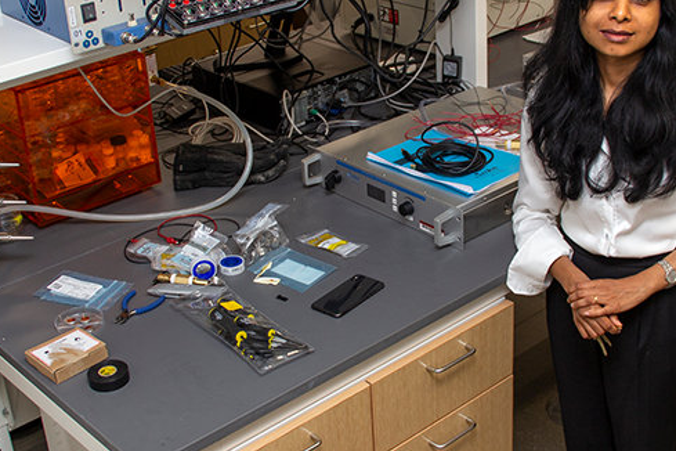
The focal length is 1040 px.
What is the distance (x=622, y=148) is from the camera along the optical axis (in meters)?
1.60

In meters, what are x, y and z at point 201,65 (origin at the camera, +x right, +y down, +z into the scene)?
(-0.34, -0.39, 2.60)

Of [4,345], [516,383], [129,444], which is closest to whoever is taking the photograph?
[129,444]

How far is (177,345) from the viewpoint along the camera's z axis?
1.65m

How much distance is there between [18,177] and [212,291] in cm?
53

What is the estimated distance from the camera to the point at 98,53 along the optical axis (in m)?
1.66

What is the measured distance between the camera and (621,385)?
1.76m

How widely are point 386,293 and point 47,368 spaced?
54 cm

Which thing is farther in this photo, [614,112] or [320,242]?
[320,242]

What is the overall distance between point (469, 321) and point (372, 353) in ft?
0.76

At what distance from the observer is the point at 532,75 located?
172 centimetres

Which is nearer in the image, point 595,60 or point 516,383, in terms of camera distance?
point 595,60

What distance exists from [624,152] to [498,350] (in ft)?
1.43

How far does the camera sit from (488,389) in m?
1.85

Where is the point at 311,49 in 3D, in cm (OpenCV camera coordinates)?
(-7, -45, 268)

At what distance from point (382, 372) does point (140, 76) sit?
0.82 metres

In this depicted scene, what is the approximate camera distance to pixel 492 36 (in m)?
2.82

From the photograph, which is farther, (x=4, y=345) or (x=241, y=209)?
(x=241, y=209)

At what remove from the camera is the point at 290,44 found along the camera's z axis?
2628 millimetres

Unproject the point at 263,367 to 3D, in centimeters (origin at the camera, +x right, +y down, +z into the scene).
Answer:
(-11, 21, 156)

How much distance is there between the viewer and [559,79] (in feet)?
5.46

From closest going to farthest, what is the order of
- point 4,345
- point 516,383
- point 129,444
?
point 129,444 → point 4,345 → point 516,383

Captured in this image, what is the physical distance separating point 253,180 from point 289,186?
7 cm
